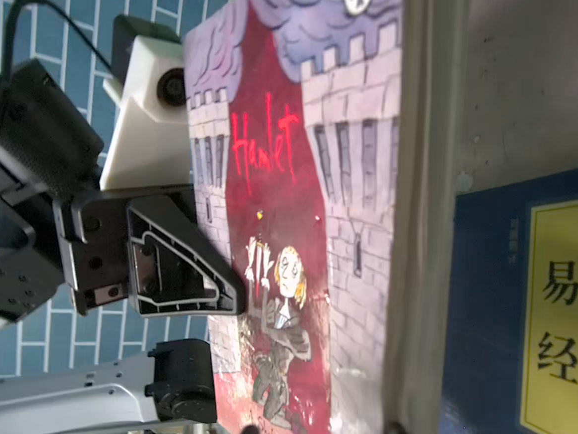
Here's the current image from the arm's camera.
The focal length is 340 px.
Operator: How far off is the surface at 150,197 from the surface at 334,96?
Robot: About 4.5 in.
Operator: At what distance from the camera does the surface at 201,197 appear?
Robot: Approximately 6.5 in.
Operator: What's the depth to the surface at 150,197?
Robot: 6.8 in from the camera.
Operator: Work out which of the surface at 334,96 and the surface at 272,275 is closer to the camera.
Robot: Pretty sure it's the surface at 334,96.
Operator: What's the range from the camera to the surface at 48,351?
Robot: Looks like 25.5 in.
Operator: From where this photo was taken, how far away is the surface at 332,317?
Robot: I'd estimate 4.0 in.
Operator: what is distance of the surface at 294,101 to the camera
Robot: It's 4.1 in away.
